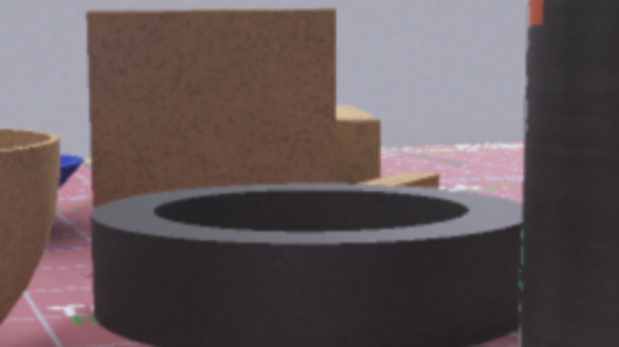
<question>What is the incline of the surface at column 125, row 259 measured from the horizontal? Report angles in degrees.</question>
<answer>90</answer>
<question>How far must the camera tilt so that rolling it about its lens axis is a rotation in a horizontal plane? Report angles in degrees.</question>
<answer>84</answer>
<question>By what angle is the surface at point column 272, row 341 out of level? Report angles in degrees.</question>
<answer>90</answer>
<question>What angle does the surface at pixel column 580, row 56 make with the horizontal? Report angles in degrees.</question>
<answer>90</answer>
